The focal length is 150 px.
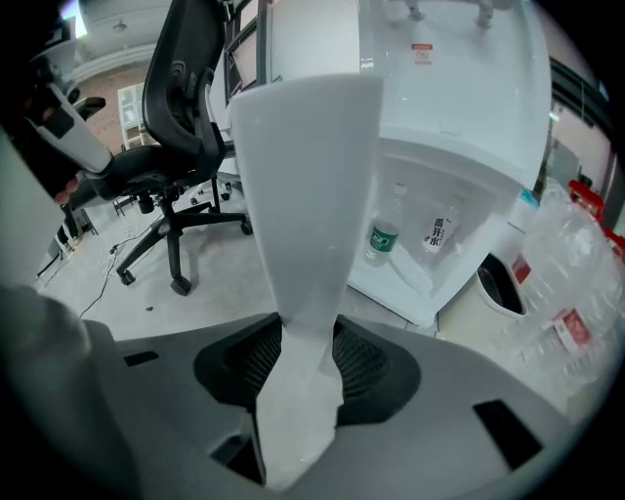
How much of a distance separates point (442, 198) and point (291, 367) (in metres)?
0.53

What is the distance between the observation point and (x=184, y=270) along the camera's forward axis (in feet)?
1.57

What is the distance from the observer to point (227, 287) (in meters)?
0.43

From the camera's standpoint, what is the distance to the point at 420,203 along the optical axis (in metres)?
0.31

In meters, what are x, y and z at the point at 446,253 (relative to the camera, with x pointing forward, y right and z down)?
(0.279, 0.327, 0.020)

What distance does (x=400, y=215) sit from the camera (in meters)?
0.30

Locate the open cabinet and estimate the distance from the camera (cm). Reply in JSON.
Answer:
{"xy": [410, 263], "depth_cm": 36.1}

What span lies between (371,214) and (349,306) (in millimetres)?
254

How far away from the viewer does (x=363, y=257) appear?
1.342ft

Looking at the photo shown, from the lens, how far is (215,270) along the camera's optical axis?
49.2cm

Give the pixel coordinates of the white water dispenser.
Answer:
(458, 98)

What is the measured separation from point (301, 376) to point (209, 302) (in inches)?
13.26

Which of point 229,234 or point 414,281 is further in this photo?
point 229,234

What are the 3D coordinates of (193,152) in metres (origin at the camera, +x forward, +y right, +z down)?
(0.313, -0.332, -0.263)

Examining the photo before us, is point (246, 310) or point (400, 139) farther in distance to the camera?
point (246, 310)

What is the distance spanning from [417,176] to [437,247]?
0.18 m

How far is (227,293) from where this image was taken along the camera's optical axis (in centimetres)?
41.7

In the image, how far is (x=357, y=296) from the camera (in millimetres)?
405
